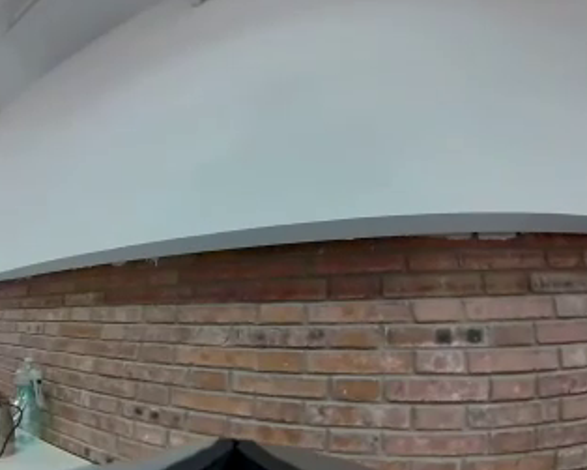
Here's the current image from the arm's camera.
Distance of the spot at pixel (60, 66) from the lens?
From the viewpoint of this photo, the spot at pixel (60, 66) is 1.505 m away.
Distance of the spot at pixel (167, 257) from the lens?
The spot at pixel (167, 257) has a depth from the camera of 0.789 m.
From the camera's viewpoint, is the spot at pixel (53, 152) closer in than the spot at pixel (68, 75)?
yes
quick q: the spot at pixel (12, 313) farther from cam than the spot at pixel (199, 169)?
yes
distance camera the spot at pixel (100, 306)
The depth of the spot at pixel (100, 306) is 0.770 m.
